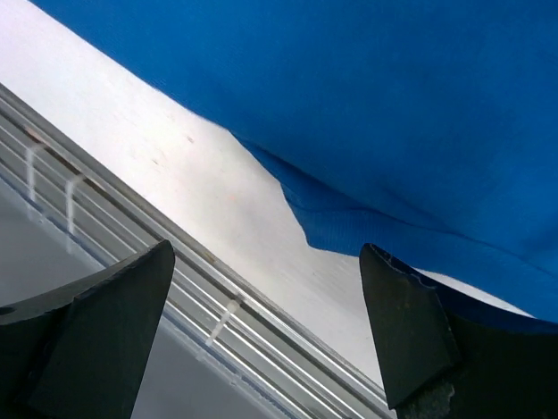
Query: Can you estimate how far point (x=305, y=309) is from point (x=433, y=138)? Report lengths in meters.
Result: Just about 0.135 m.
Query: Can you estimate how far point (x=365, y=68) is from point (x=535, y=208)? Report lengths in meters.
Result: Just about 0.085 m.
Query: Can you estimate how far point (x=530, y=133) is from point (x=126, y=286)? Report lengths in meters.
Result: Just about 0.145 m.
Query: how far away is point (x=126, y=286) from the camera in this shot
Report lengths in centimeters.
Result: About 10.4 cm from the camera.
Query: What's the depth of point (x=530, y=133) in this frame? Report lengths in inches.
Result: 4.8 in or so.
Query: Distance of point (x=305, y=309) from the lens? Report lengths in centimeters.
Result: The depth is 22.6 cm.
